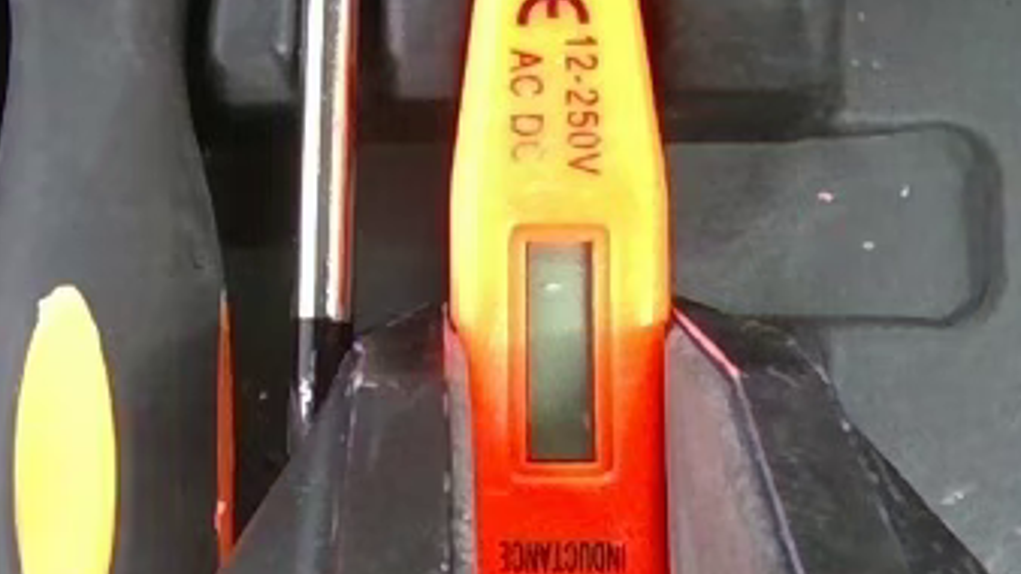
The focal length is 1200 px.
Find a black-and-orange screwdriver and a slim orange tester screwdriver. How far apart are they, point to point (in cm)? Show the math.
Black-and-orange screwdriver: at (92, 427), depth ≈ 9.7 cm
Slim orange tester screwdriver: at (557, 170), depth ≈ 9.3 cm
Offset in the image plane ≈ 4.3 cm
Depth offset = 9.7 - 9.3 = 0.4 cm
Straight-line distance = √(offset in the image plane² + depth offset²) = √(4.3² + 0.4²) = 4.3 cm
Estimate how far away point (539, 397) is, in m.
0.092
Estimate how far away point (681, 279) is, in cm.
11.4
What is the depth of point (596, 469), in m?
0.092
